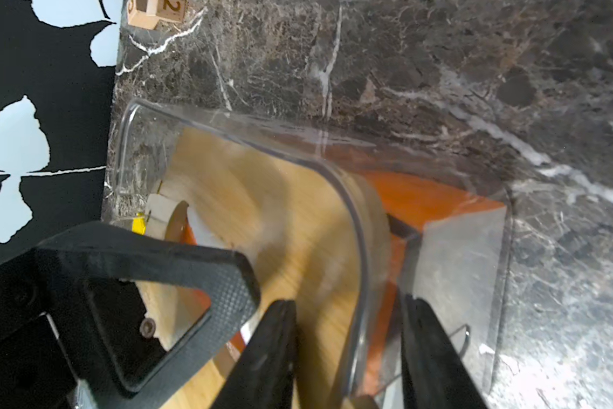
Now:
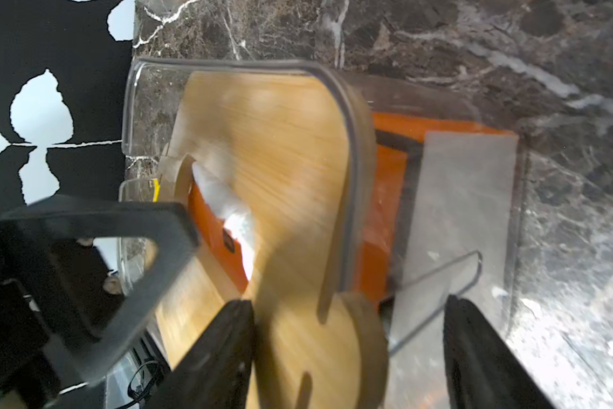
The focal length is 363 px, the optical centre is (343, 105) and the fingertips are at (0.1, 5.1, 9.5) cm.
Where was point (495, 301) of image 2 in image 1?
[481, 357]
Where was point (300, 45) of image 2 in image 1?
[288, 90]
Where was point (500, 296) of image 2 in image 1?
[485, 353]
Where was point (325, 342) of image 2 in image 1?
out of view
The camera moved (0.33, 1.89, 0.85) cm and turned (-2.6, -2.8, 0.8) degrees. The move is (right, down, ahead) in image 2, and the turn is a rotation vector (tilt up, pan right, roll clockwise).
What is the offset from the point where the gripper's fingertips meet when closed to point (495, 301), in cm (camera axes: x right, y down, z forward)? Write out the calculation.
In image 1: (481, 357)
Lens distortion: small, but non-square pixels can throw off triangulation
Depth by eye ≈ 15.6 cm
Right of the camera ≈ 6.5 cm
Down from the camera ≈ 7.8 cm
From the fingertips = (right, down, depth) - fingertips = (6.5, 7.8, 15.6) - (0.1, 5.1, 9.5) = (6.4, 2.7, 6.1) cm
Between the fingers? no
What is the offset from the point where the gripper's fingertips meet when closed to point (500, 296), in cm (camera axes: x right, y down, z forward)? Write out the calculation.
In image 1: (485, 353)
Lens distortion: small, but non-square pixels can throw off triangulation
Depth by eye ≈ 15.7 cm
Right of the camera ≈ 6.8 cm
Down from the camera ≈ 7.7 cm
From the fingertips = (right, down, depth) - fingertips = (6.8, 7.7, 15.7) - (0.1, 5.1, 9.5) = (6.7, 2.6, 6.2) cm
Between the fingers? no
